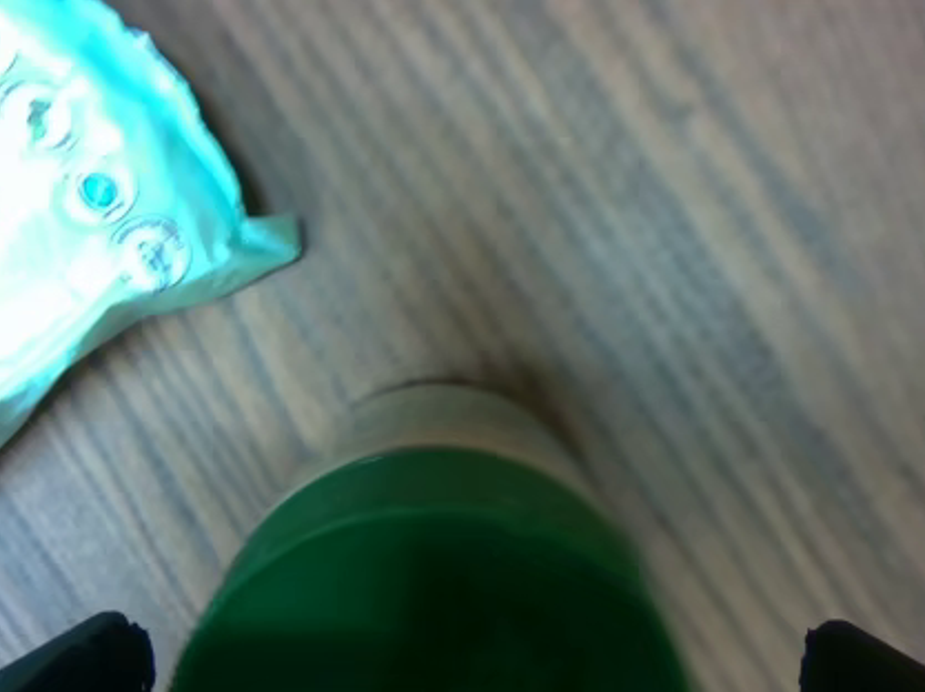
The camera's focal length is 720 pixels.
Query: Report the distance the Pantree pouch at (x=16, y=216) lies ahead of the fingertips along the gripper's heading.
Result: 0.057 m
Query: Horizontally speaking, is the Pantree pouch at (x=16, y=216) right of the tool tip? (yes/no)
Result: no
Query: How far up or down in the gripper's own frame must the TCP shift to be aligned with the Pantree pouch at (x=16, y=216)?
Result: 0.047 m up
